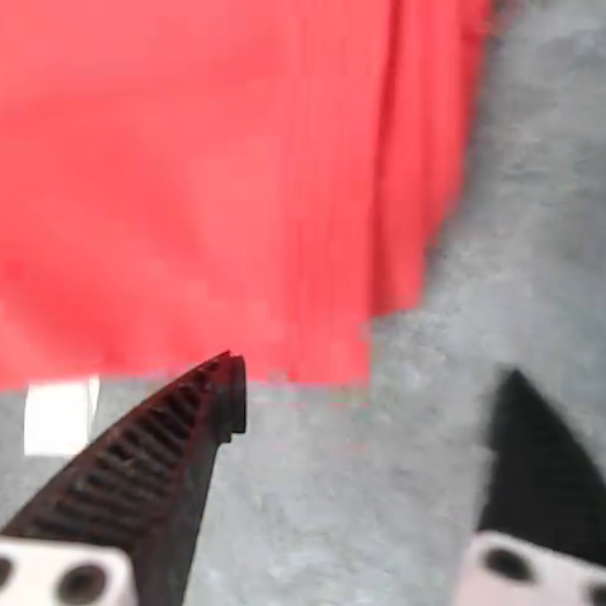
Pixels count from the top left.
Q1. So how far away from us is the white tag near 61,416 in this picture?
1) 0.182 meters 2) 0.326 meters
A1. 1)

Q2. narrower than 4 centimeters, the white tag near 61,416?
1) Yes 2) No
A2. 1)

